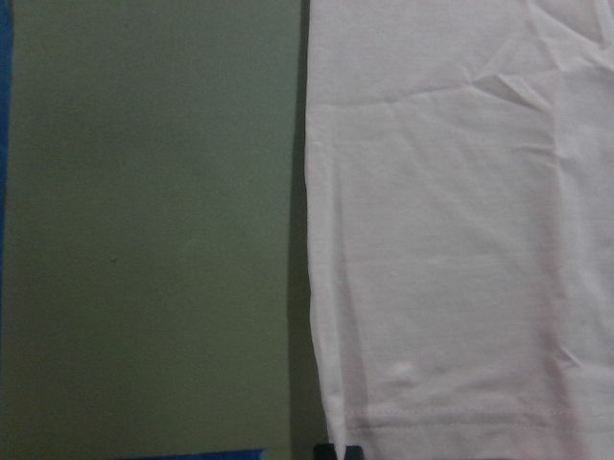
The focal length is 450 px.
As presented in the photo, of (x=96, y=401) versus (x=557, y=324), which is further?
(x=557, y=324)

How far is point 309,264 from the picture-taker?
0.172m

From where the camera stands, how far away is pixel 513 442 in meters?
0.175

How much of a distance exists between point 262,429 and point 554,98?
0.596 feet

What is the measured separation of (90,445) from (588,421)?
192 mm

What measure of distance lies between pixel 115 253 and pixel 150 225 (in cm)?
1.6

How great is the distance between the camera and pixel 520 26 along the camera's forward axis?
0.194m

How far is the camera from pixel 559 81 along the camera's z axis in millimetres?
193

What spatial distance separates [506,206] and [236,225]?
111mm

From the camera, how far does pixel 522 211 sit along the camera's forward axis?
0.185m

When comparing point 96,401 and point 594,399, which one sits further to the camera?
point 594,399

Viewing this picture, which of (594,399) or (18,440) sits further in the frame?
(594,399)

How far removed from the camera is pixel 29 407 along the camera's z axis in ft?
0.508

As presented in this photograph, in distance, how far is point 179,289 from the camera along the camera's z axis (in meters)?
0.165

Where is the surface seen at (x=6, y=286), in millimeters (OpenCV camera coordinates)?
(-107, 19, 158)

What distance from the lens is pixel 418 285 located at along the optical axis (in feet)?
0.580

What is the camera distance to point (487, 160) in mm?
186

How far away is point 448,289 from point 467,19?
0.116 m

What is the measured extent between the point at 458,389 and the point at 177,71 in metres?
0.165

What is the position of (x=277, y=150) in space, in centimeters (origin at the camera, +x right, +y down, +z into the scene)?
(-1.2, -3.2, 17.5)

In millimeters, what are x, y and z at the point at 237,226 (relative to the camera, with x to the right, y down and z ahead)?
(-27, -2, 170)
